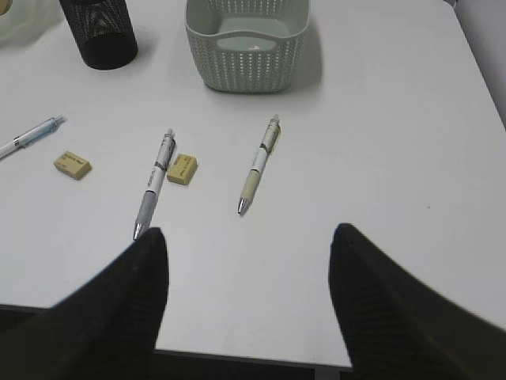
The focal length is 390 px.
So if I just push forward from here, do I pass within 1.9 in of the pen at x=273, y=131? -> No.
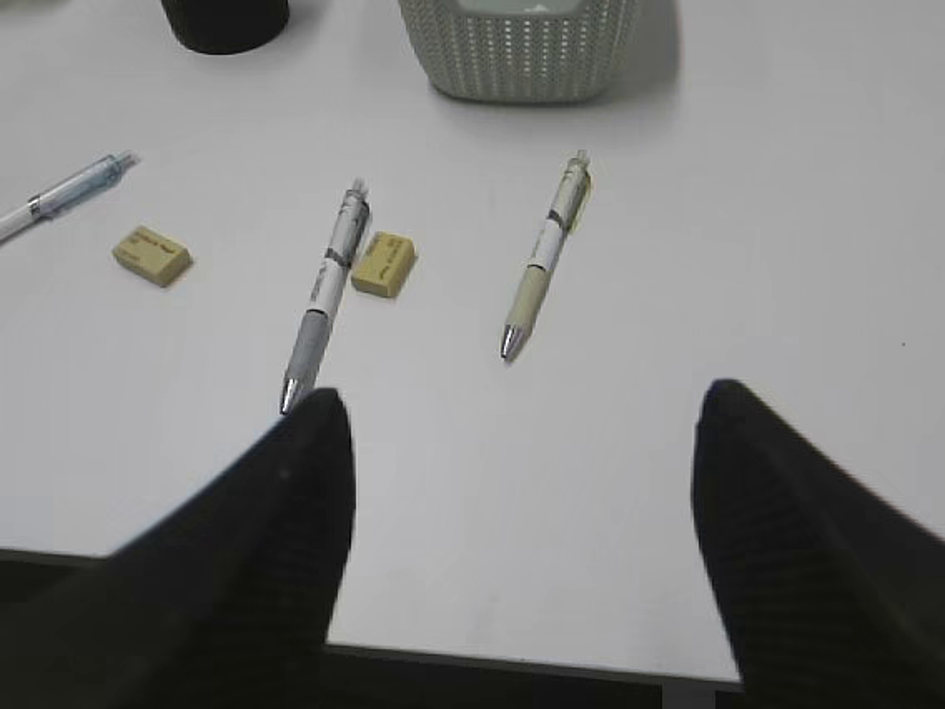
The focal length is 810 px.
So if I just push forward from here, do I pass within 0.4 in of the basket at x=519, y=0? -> No.
